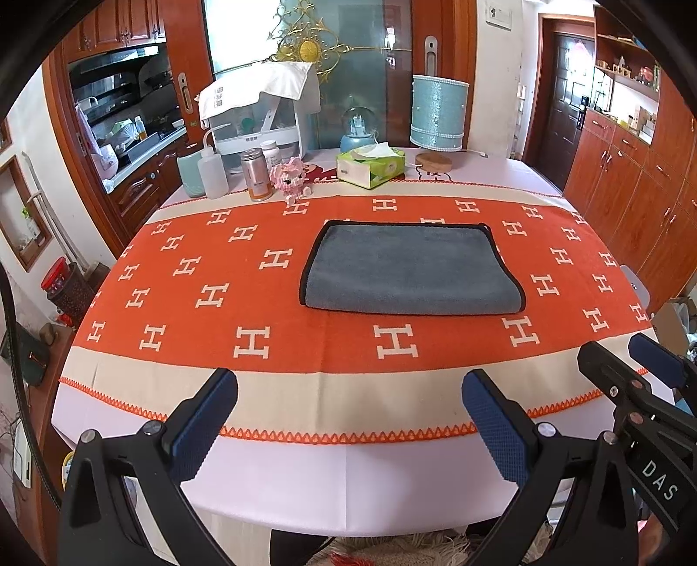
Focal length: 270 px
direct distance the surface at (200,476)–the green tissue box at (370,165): 58.5 centimeters
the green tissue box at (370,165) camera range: 50.2 centimeters
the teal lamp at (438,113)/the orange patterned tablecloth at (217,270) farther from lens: the teal lamp
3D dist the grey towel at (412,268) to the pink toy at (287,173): 31.3 centimeters
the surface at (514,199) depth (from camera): 52.4 centimeters
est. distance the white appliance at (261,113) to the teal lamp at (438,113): 44.6 centimeters
